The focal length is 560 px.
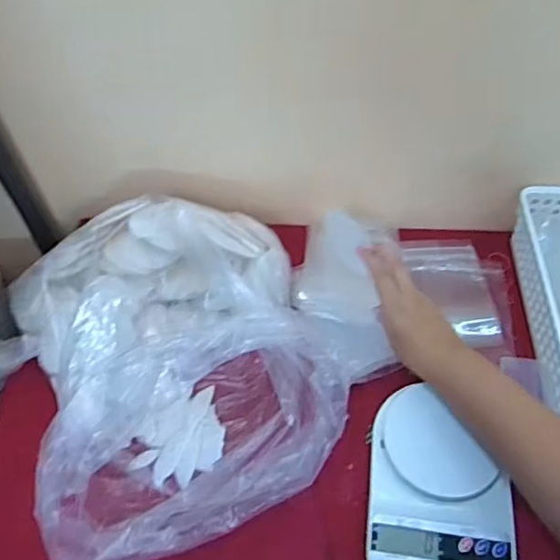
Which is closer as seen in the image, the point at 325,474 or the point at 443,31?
the point at 325,474

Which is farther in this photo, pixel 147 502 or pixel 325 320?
pixel 325 320

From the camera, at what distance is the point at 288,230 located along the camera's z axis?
0.748 metres

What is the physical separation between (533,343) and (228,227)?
1.225 feet

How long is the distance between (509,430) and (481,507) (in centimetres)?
8.8

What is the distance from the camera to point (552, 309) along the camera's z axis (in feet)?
1.939

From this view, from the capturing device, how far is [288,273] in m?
0.687

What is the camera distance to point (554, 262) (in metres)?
0.610

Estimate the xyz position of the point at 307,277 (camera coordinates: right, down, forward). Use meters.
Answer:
(0.035, -0.004, 0.701)

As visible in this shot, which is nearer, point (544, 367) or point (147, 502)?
point (147, 502)

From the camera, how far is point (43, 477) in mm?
448

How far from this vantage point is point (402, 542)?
1.685 ft

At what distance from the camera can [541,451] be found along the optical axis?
0.464 meters

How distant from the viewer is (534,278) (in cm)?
65.6

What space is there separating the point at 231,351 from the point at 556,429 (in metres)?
0.283

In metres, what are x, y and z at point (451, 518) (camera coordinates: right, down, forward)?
(0.158, 0.217, 0.518)

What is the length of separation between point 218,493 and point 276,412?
0.326ft

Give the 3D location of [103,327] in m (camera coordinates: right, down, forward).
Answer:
(-0.167, 0.045, 0.540)

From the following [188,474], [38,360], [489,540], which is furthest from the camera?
[38,360]

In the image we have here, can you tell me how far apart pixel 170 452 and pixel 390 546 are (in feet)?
0.761

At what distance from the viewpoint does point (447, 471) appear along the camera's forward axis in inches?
21.11

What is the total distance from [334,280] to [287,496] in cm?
25.7

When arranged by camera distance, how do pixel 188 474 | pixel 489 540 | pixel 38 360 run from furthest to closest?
1. pixel 38 360
2. pixel 188 474
3. pixel 489 540
